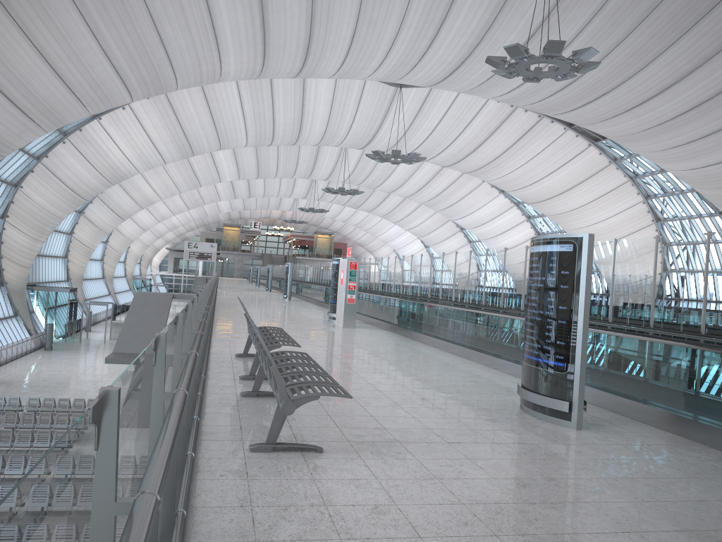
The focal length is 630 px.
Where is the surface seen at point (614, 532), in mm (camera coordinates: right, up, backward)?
(1394, -1437, -3439)

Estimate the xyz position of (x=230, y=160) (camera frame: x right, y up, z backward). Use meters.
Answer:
(-12.66, 10.68, -60.52)

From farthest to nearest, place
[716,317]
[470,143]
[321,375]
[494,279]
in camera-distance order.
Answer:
[470,143], [494,279], [716,317], [321,375]

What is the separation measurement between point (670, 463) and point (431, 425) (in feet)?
6.44

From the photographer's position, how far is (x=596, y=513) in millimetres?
3718

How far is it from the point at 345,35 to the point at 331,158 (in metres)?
35.0

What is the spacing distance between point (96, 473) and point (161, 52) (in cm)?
2753

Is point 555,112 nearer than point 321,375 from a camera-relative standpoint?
No

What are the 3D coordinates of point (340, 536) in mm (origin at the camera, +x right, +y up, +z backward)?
(-101, -1328, -3128)

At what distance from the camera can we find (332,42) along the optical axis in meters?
27.8

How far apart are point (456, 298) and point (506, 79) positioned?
62.8 feet

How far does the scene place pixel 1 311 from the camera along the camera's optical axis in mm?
40526

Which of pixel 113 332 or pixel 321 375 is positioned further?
pixel 113 332

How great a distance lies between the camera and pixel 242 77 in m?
31.3

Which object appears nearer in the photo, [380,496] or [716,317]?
[380,496]

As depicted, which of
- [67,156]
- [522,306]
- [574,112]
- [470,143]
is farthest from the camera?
[470,143]

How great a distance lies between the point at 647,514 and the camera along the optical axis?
3.77 metres

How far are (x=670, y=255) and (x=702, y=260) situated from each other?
2.00 ft

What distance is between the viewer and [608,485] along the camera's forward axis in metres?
4.28

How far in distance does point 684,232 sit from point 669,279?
43.7m

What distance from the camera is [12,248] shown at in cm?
4185

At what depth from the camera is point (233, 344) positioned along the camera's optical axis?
1096 cm

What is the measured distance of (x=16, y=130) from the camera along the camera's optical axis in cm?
2636
